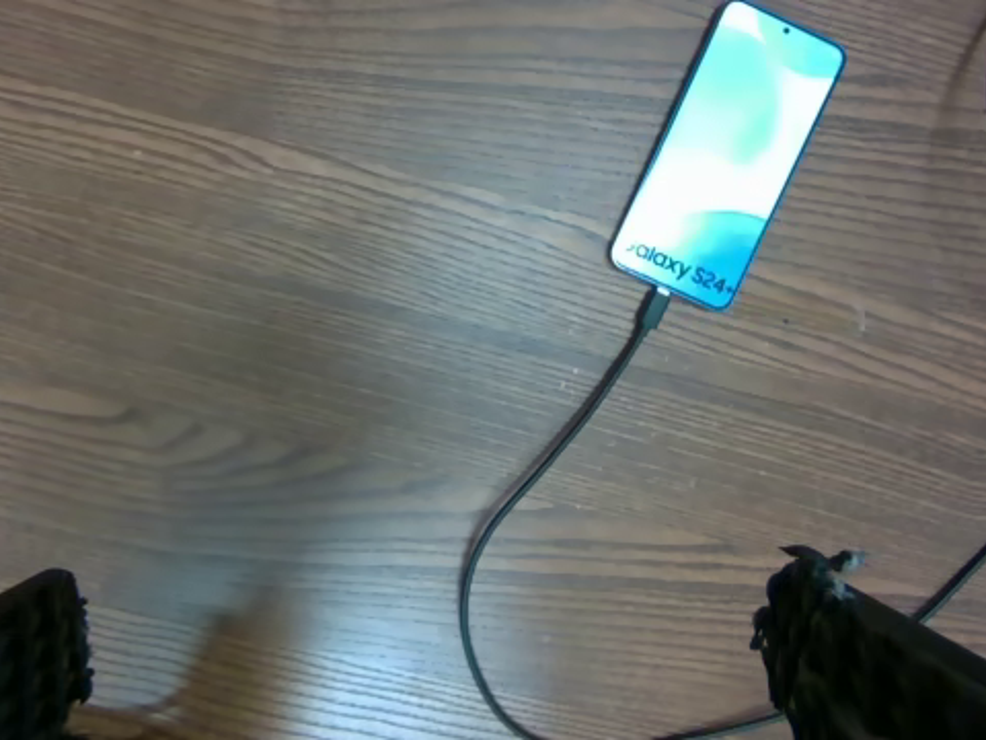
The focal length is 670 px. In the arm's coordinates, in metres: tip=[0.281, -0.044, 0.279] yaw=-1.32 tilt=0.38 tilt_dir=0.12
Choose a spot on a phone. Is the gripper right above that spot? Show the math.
Phone: pixel (767, 70)
Where the gripper would land: (377, 388)
Gap right in the image ≈ 0.210 m
Gap up in the image ≈ 0.178 m
Image right, in the arm's axes = (cos(yaw), sin(yaw)) = (cos(-1.32), sin(-1.32)) = (0.248, -0.969)
Image up, in the arm's axes = (-sin(yaw), cos(yaw)) = (0.969, 0.248)
Move = gap right × image right + gap up × image up = 0.210 × (0.248, -0.969) + 0.178 × (0.969, 0.248) = (0.225, -0.159) m
Target = tip + move = (0.281, -0.044) + (0.225, -0.159) = (0.506, -0.203) m
Length of the move = √(0.225² + (-0.159)²) = 0.276 m
Lined up (within 0.02 m)? 0.276 ≥ 0.02, so no
